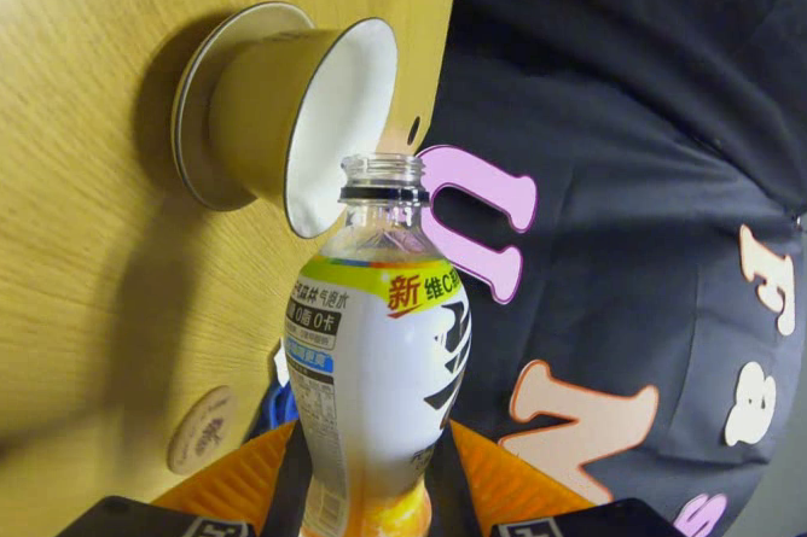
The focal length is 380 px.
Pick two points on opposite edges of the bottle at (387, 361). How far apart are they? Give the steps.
Real size: about 4.7 cm
Edge pixels: (289, 361), (465, 361)
Size in pixels = 465 - 289 = 176 px
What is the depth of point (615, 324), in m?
0.609
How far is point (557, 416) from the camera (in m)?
0.542
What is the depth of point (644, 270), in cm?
65.3
